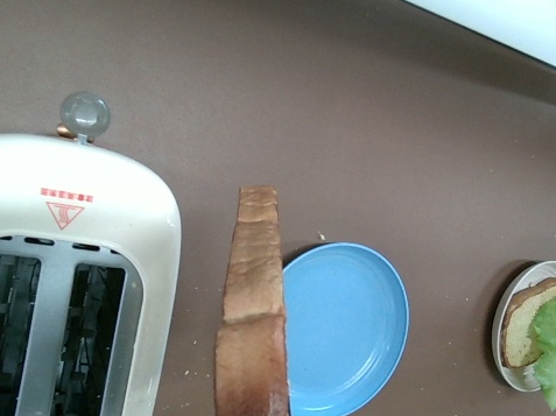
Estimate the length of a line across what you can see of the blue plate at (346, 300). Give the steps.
True size ≈ 19.4 cm
Edges: (343, 242), (351, 411)
Apparent size = sqrt((351 - 343)^2 + (411 - 242)^2) = 169 px
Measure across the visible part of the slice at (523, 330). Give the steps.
True size ≈ 13.4 cm
Edges: (510, 367), (541, 281)
Apparent size = sqrt((541 - 510)^2 + (367 - 281)^2) = 91 px
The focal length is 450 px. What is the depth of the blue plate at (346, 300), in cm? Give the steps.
Distance = focal length * true size / apparent size = 450 * 19.4 / 169 = 51.7 cm
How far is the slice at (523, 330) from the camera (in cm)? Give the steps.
Distance = focal length * true size / apparent size = 450 * 13.4 / 91 = 66.3 cm
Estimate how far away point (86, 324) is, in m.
0.25
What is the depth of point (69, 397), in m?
0.25
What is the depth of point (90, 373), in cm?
25.1
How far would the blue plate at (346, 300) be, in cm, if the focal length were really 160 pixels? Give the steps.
Distance = focal length * true size / apparent size = 160 * 19.4 / 169 = 18.4 cm
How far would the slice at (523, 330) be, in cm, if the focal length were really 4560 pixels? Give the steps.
Distance = focal length * true size / apparent size = 4560 * 13.4 / 91 = 671.5 cm
